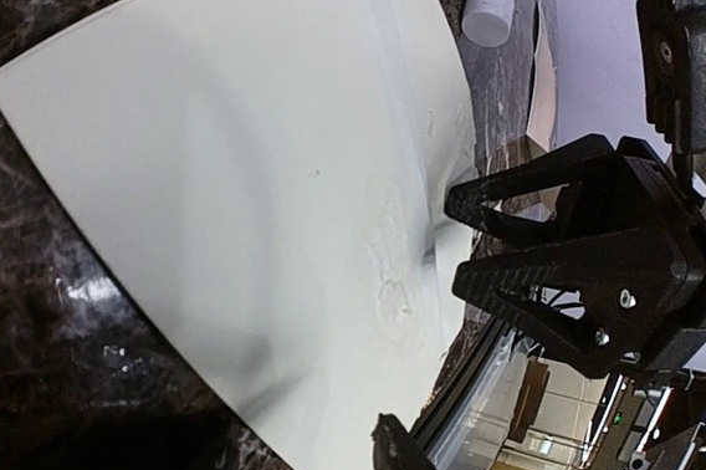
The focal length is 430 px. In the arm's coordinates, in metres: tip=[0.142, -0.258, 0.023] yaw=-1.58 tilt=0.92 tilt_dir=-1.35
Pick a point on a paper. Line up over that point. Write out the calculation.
Paper: pixel (251, 129)
Spot straight below the gripper: (265, 413)
Gap right in the picture: about 0.000 m
Gap up in the picture: about 0.070 m
Picture right, in the arm's axes = (cos(yaw), sin(yaw)) = (cos(-1.58), sin(-1.58)) = (-0.009, -1.000)
Picture up, in the arm's axes = (-sin(yaw), cos(yaw)) = (1.000, -0.009)
Move = gap right * picture right + gap up * picture up = 0.000 * (-0.009, -1.000) + 0.070 * (1.000, -0.009) = (0.070, -0.001) m
New position = tip + move = (0.142, -0.258) + (0.070, -0.001) = (0.212, -0.259) m
Distance to move = sqrt(0.070^2 + (-0.001)^2) = 0.070 m
Lined up before the move (within 0.02 m)? 0.070 >= 0.02, so no
